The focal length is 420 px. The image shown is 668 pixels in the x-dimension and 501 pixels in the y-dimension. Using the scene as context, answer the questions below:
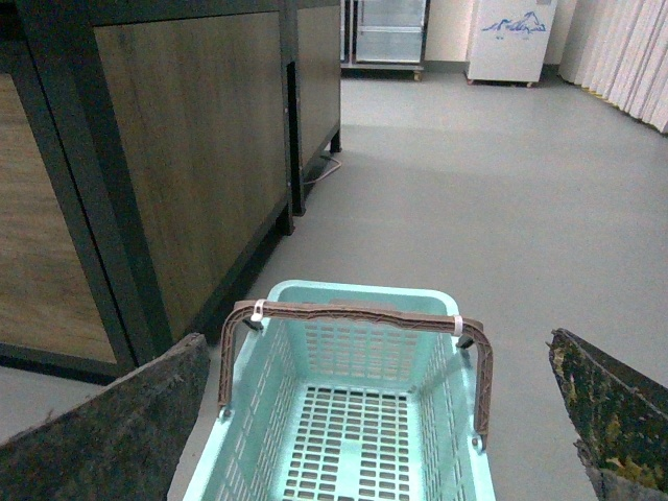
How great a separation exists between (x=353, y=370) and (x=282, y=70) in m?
0.715

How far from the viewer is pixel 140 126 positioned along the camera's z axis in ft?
1.658

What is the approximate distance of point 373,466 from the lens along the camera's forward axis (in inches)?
23.87

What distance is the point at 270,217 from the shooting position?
40.12 inches

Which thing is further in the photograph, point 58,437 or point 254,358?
point 254,358

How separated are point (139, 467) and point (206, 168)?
2.116 ft

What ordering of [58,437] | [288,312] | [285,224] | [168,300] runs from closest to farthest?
[58,437] → [288,312] → [168,300] → [285,224]

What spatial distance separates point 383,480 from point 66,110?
60.6 cm

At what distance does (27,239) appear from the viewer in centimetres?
54.0

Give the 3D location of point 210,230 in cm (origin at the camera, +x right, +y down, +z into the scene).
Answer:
(-21.0, -4.4, 70.8)

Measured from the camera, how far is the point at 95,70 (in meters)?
0.428

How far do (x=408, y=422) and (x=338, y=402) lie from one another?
118 millimetres

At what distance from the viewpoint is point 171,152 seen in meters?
0.573

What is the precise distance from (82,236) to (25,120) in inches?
5.54

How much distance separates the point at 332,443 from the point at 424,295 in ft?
0.873

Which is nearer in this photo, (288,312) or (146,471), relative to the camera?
(146,471)

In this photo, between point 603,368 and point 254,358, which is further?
point 254,358

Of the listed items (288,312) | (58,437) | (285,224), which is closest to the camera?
(58,437)

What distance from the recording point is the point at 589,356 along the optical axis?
0.280 ft

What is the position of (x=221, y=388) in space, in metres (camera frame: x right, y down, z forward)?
(-0.121, 0.143, 0.449)

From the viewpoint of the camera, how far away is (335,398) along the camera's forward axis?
0.700 meters

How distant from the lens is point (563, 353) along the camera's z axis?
0.094 meters

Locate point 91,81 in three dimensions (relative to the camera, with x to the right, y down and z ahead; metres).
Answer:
(-0.249, -0.179, 0.424)
